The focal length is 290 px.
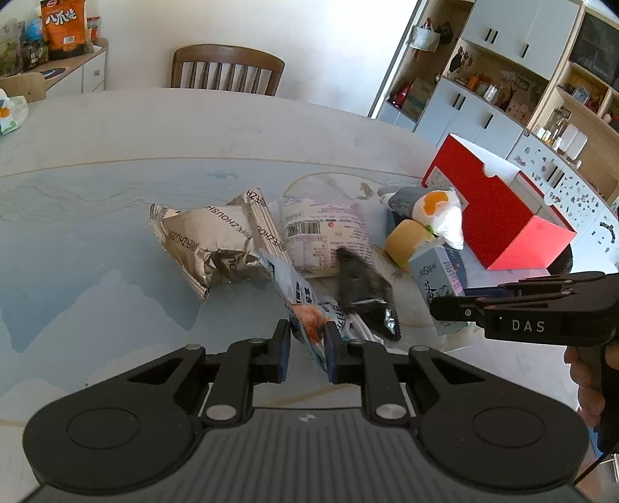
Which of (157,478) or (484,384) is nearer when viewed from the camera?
(157,478)

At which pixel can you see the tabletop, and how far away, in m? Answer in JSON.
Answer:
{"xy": [96, 231], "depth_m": 0.208}

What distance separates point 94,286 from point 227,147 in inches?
10.27

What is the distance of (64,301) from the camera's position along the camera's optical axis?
15.7 cm

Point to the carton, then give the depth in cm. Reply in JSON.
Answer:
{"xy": [439, 278], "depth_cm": 21.4}

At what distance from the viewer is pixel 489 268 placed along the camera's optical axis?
0.356m

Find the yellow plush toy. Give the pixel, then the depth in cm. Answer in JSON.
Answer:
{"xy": [406, 240], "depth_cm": 27.2}

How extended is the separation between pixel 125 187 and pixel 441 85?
2.816 metres

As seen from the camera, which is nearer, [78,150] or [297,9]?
[78,150]

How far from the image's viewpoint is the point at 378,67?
119.1 centimetres

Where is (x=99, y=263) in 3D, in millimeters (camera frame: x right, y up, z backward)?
(-167, -4, -189)

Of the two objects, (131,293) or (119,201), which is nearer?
(131,293)

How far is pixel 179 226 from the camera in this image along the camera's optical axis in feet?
0.641

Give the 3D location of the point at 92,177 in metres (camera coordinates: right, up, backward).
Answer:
(-0.240, 0.091, -0.250)

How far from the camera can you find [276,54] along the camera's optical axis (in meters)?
1.010

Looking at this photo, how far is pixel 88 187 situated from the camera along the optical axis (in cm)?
23.8

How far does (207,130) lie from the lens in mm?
384

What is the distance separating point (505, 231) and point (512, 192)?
0.179 feet

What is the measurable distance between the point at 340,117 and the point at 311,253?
19.67 inches

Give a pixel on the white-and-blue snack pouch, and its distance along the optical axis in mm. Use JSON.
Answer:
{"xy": [305, 306], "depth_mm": 148}

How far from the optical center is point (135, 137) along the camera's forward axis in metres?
0.324
